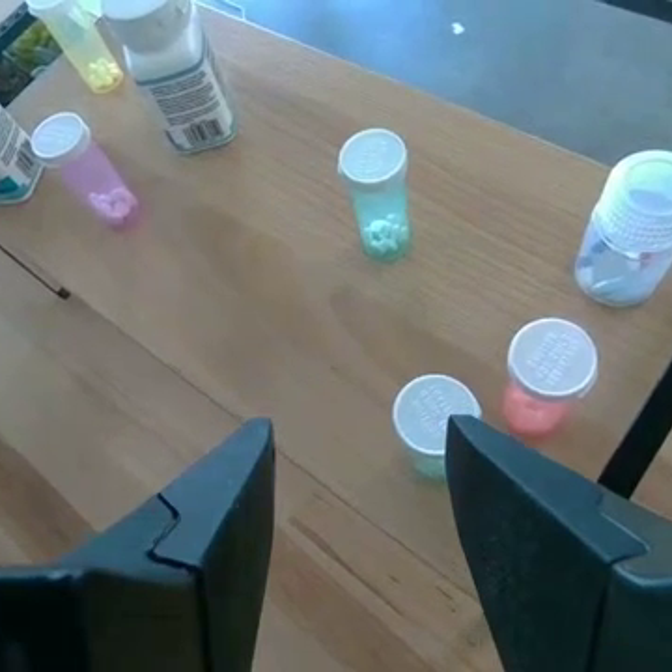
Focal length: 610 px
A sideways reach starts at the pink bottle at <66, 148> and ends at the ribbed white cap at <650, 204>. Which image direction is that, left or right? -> right
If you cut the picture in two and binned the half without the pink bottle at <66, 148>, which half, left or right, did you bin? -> right
